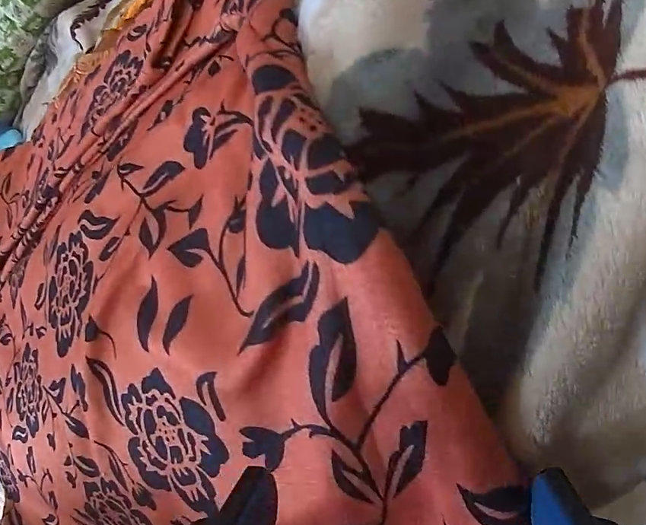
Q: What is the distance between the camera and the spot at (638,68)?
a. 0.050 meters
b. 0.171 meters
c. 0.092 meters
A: c. 0.092 meters
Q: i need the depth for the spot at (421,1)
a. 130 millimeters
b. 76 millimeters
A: a. 130 millimeters
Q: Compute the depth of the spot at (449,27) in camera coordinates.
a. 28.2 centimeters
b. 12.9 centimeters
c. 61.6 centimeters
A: b. 12.9 centimeters
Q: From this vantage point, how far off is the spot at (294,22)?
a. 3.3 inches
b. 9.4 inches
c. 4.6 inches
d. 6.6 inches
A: d. 6.6 inches
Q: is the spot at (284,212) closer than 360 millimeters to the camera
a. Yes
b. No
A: a. Yes
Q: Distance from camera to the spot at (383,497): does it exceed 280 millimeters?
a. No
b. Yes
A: a. No
